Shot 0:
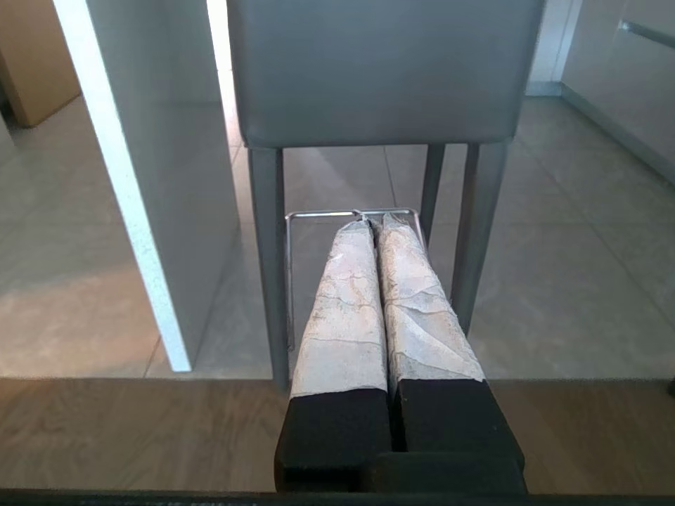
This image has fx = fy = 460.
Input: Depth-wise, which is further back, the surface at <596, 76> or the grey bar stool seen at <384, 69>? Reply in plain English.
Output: The surface at <596, 76> is the more distant one.
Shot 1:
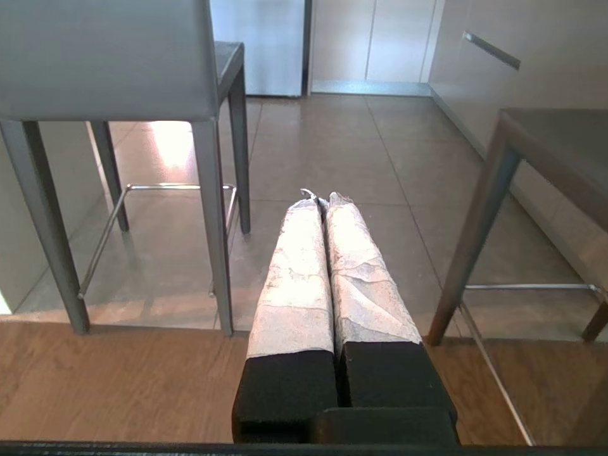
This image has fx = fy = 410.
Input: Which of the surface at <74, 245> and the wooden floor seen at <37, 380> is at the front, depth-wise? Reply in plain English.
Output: That would be the wooden floor seen at <37, 380>.
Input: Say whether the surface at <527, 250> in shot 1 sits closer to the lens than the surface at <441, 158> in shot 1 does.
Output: Yes
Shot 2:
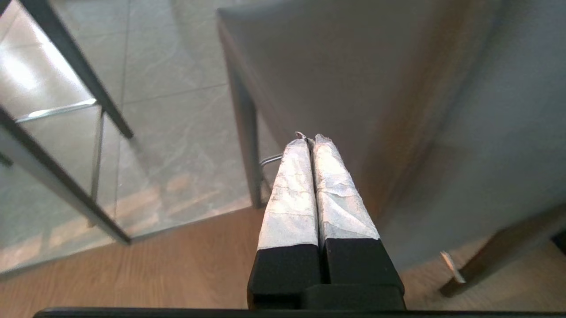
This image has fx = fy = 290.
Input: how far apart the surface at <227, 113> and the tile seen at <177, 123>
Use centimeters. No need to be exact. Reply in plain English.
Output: Just about 19 centimeters.
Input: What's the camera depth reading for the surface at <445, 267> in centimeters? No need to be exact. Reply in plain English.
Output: The surface at <445, 267> sits about 80 centimeters away.
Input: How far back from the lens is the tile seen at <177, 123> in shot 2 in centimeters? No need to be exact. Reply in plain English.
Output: Roughly 110 centimeters.
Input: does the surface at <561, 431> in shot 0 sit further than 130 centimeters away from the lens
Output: No
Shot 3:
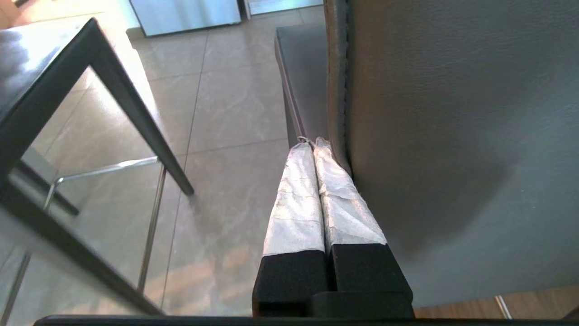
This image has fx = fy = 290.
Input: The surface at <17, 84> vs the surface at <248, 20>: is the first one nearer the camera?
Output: Yes
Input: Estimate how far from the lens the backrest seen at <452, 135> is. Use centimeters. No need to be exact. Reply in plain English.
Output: Depth: 11 centimeters.
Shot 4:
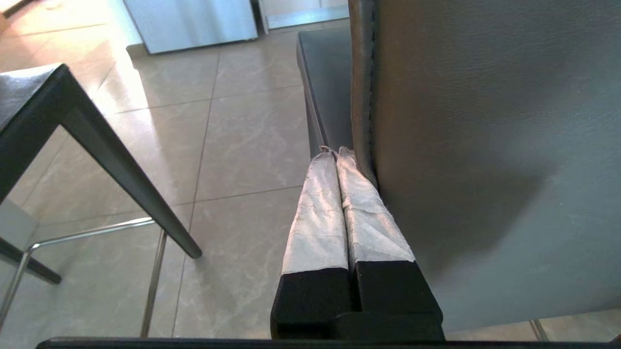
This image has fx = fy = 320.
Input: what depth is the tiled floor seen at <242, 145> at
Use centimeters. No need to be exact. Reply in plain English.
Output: It's roughly 124 centimeters from the lens.
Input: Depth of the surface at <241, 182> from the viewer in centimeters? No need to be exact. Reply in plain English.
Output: Around 110 centimeters.
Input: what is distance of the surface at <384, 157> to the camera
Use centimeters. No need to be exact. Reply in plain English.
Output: I'd say 11 centimeters.
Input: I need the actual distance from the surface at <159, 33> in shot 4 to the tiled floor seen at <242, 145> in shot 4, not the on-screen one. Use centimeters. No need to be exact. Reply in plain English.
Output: My estimate is 106 centimeters.
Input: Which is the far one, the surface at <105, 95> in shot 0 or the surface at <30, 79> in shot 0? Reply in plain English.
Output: The surface at <30, 79> in shot 0 is the farther one.
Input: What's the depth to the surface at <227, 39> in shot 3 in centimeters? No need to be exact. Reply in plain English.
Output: Depth: 185 centimeters.
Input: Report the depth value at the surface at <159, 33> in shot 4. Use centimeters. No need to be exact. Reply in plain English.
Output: Looks like 177 centimeters.
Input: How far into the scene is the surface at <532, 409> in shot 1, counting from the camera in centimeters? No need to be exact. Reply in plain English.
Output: Roughly 87 centimeters.
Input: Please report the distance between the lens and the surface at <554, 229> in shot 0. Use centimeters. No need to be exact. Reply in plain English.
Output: About 144 centimeters from the camera.
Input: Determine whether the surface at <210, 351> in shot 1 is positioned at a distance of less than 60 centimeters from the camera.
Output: No
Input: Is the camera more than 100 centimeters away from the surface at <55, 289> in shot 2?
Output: No
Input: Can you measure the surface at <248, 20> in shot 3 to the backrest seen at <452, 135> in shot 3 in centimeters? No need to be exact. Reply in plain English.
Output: 218 centimeters
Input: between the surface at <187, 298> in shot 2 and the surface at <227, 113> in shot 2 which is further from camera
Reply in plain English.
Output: The surface at <227, 113> in shot 2, I'd say.
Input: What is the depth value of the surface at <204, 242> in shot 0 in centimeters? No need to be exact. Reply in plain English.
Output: Around 108 centimeters.
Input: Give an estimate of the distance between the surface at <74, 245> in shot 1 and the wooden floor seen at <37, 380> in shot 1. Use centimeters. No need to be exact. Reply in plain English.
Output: approx 49 centimeters
